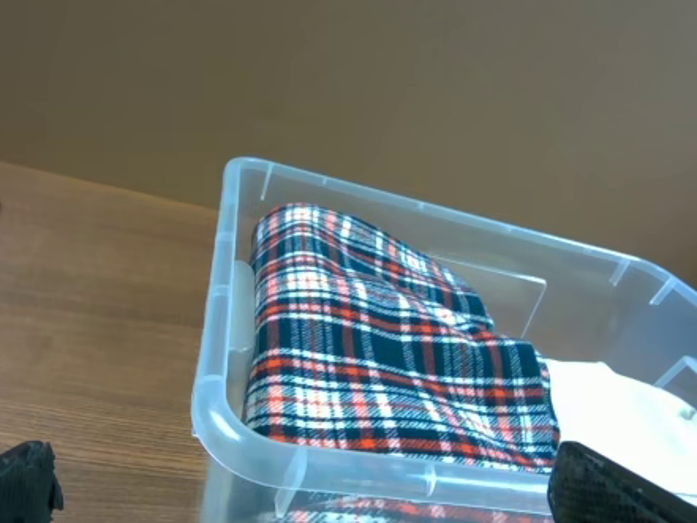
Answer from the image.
forward gripper travel left to the white cloth at (632,421): 20.0 cm
fingertip-to-plaid cloth at (391,376) distance: 15.8 cm
the white cloth at (632,421) lateral offset from jaws: Right 22.1 cm
